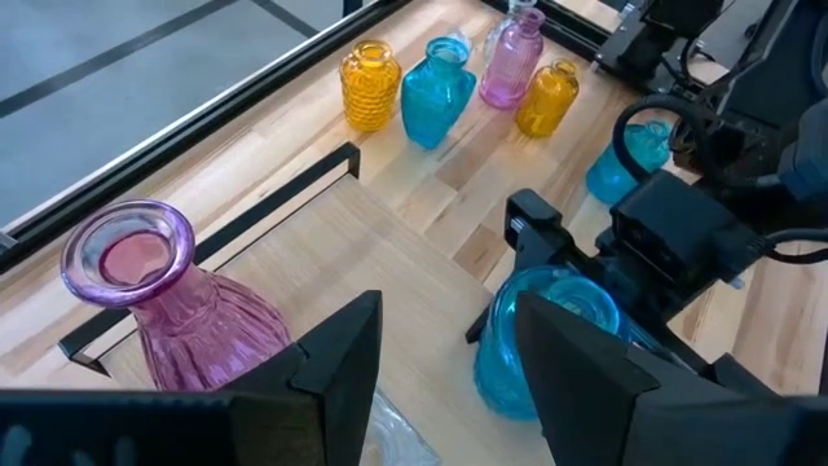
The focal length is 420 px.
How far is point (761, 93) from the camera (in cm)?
28.2
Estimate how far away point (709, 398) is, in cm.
5.7
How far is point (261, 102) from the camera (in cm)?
53.5
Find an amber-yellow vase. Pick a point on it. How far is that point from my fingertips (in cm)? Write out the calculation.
Where the fingertips would meet: pixel (455, 309), depth ~ 11.0 cm
Amber-yellow vase: pixel (369, 70), depth ~ 46.7 cm
Forward = object depth - fingertip depth = 46.7 - 11.0 = 35.7 cm
Right of the fingertips ~ -6.3 cm
Down from the fingertips ~ -20.4 cm
Straight-line distance = sqrt(forward**2 + right**2 + down**2) = sqrt(35.7**2 + (-6.3)**2 + (-20.4)**2) = 41.6 cm
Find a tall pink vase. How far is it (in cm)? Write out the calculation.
Pixel: (507, 75)
Opposite edges: (494, 49), (535, 65)
Span in the image = sqrt((535 - 494)**2 + (65 - 49)**2) = 44 px
True span ~ 5.8 cm
Depth = focal length * true span / span in the image = 420 * 5.8 / 44 = 55.4 cm
